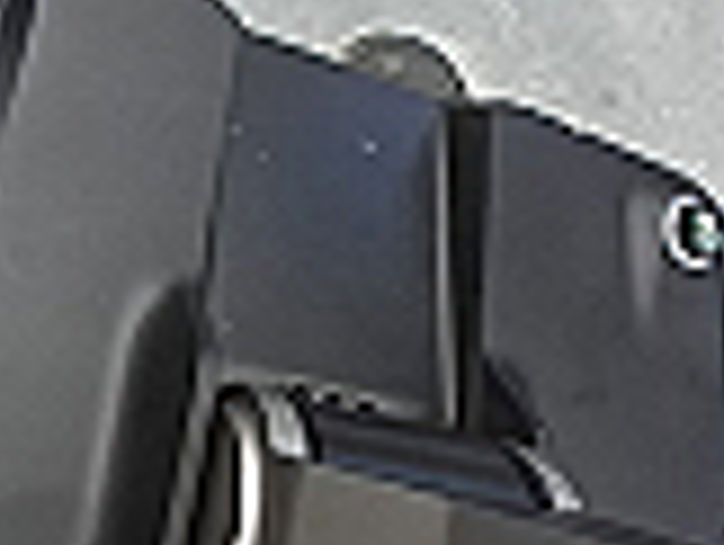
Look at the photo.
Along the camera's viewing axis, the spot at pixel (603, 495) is 56.5cm out.
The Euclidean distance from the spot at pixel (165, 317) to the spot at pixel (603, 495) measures 31.6cm.
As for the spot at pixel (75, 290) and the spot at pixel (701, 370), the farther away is the spot at pixel (701, 370).
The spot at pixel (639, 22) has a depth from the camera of 108.1cm.
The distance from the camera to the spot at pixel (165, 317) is 41.2cm.
